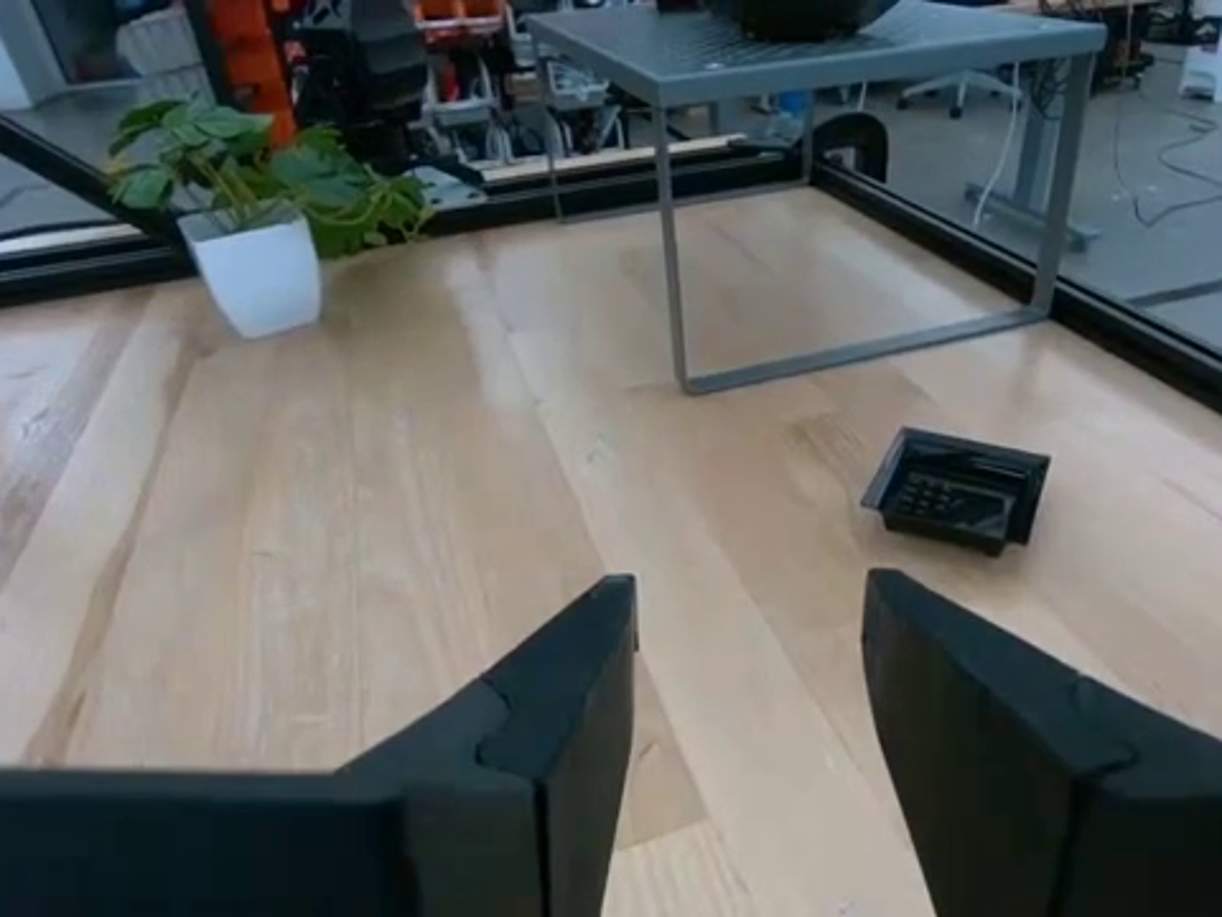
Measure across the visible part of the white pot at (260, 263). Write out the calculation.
Actual size ≈ 6.4 cm
Edges: (206, 282), (314, 250)
Apparent size = √((314 - 206)² + (282 - 250)²) = 113 px
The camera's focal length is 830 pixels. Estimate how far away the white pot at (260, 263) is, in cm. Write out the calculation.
Depth = focal length × actual size / apparent size = 830 × 6.4 / 113 = 47.0 cm
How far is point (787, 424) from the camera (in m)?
0.41
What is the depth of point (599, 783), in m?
0.08
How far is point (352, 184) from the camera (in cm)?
52.3
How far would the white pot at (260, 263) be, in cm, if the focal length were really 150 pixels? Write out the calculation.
Depth = focal length × actual size / apparent size = 150 × 6.4 / 113 = 8.5 cm
